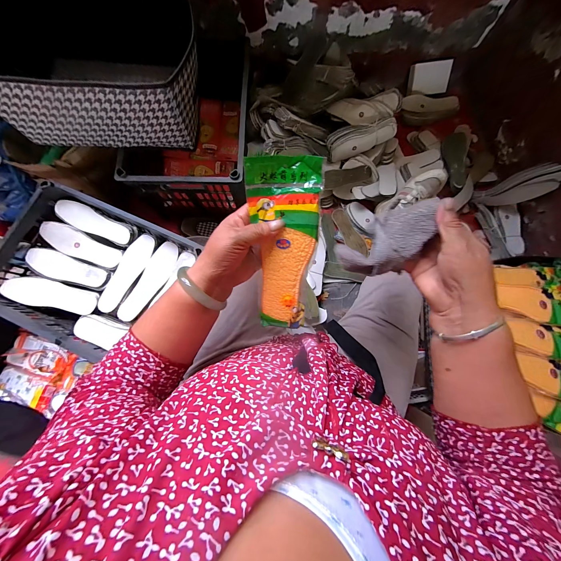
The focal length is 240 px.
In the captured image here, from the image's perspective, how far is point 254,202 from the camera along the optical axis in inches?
11.35

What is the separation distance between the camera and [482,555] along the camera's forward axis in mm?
157

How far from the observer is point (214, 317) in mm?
329

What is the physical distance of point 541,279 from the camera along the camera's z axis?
20.72 inches

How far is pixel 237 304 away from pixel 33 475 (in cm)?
28.1

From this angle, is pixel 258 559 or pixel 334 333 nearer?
pixel 258 559

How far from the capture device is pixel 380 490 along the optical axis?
6.62 inches

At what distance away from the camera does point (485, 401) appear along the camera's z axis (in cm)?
24.6

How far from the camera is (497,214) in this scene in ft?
2.932

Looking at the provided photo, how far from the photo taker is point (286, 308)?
12.65 inches

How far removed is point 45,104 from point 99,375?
1.982 feet

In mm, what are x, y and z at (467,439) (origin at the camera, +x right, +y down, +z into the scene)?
(201, 172, 258)

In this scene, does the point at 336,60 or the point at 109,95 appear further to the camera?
the point at 336,60

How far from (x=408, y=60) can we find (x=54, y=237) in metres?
1.400

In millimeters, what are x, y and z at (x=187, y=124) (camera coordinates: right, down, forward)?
(-232, -389, 596)

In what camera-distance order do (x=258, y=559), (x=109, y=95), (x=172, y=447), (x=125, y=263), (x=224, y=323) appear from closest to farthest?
(x=258, y=559)
(x=172, y=447)
(x=224, y=323)
(x=109, y=95)
(x=125, y=263)

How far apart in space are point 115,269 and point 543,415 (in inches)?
39.14

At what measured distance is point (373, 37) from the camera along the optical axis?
0.858 metres

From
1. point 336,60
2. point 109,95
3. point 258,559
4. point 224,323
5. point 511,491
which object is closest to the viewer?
point 258,559

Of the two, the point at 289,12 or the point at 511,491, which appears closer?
the point at 511,491

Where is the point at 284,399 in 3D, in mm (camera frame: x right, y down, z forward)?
(4, 116, 233)

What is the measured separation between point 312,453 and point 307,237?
209mm

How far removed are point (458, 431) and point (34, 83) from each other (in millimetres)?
905
